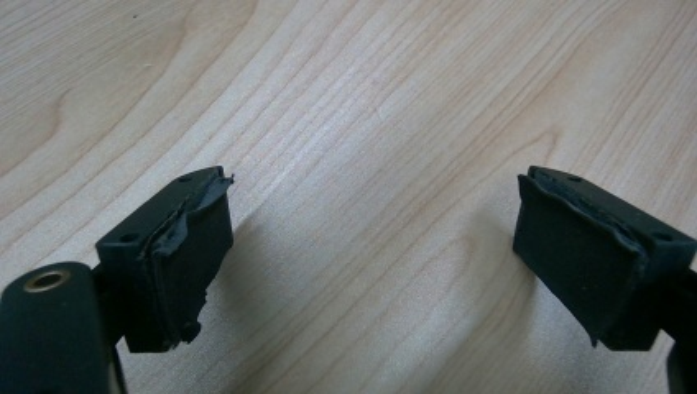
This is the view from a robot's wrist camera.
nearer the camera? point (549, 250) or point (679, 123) point (549, 250)
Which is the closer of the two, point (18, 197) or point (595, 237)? point (595, 237)
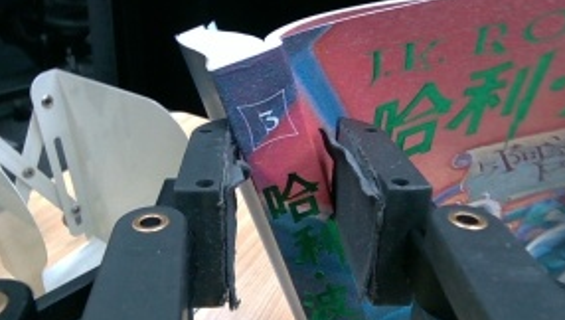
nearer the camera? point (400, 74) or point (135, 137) point (400, 74)
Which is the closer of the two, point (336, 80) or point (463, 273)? point (463, 273)
